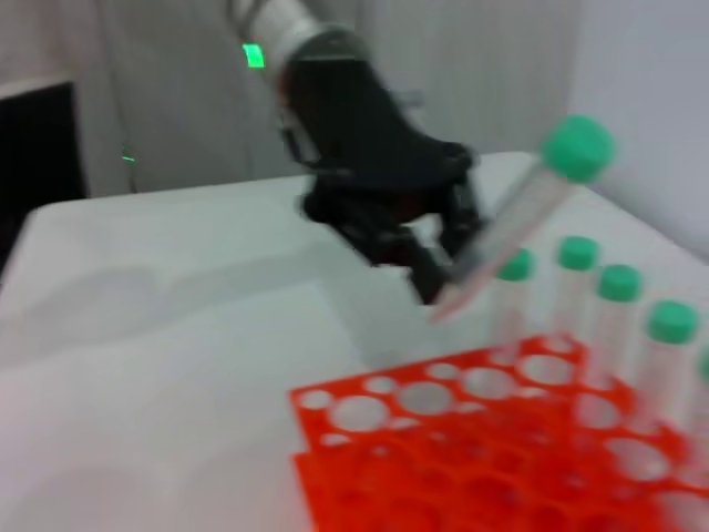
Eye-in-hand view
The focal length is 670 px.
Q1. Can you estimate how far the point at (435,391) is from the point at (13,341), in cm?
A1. My estimate is 33.6 cm.

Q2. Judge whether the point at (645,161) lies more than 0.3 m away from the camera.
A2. yes

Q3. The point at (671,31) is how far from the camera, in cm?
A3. 62.8 cm.

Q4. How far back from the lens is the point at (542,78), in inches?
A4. Somewhere near 34.7 in.

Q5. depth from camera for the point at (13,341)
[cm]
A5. 52.1 cm.

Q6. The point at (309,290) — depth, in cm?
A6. Approximately 58.8 cm.

